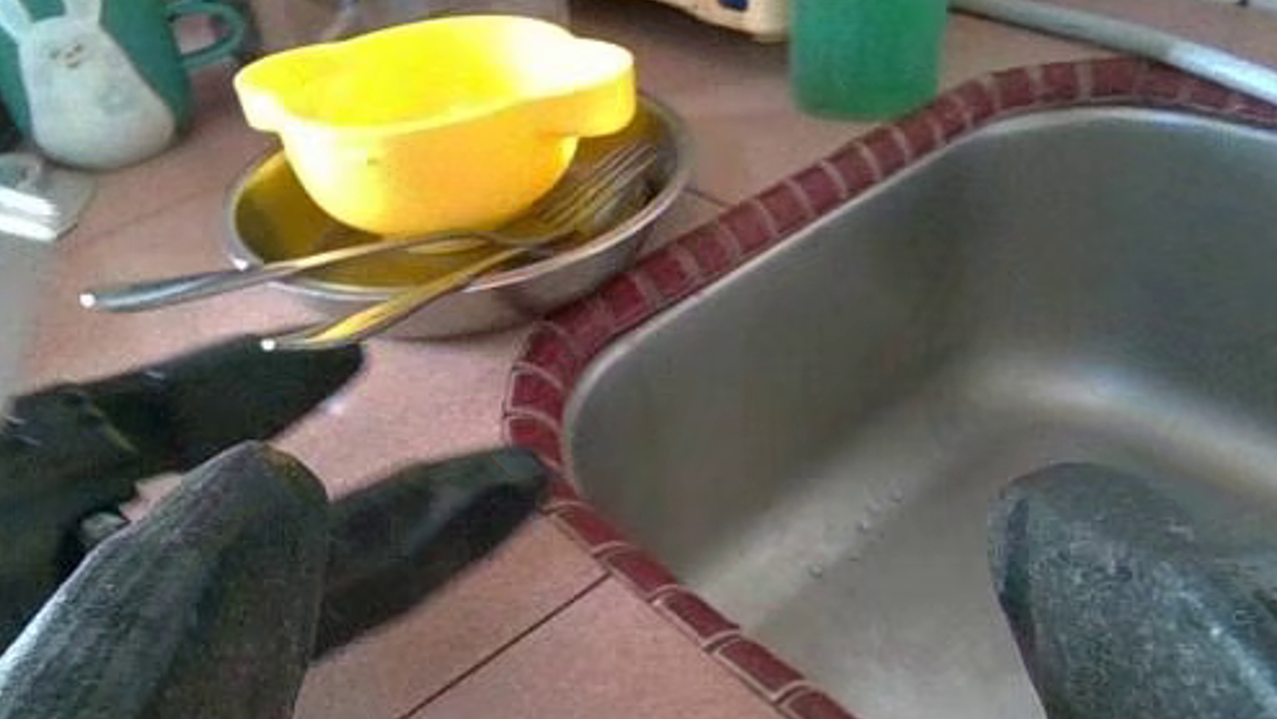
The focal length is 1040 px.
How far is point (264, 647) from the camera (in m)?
0.082
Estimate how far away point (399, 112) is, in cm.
37.6
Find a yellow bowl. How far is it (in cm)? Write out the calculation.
Pixel: (438, 125)
Edges: (286, 156), (634, 87)
Apparent span = sqrt((634 - 286)^2 + (156 - 87)^2) = 355 px
Physical span ≈ 11.4 cm
Distance from the camera = focal length * physical span / apparent span = 1040 * 11.4 / 355 = 33.4 cm
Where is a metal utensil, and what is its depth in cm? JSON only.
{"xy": [577, 205], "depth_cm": 34.7}
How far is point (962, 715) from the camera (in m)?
0.373
